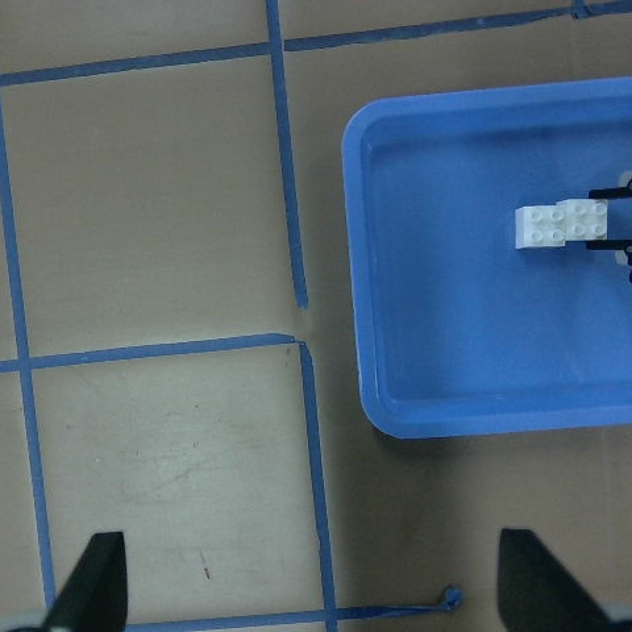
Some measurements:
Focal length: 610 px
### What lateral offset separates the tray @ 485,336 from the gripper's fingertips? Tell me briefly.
Close to 0.164 m right.

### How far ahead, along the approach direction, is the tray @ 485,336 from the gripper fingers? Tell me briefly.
The tray @ 485,336: 0.347 m.

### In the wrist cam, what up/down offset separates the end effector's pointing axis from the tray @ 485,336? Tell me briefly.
About 0.004 m up.

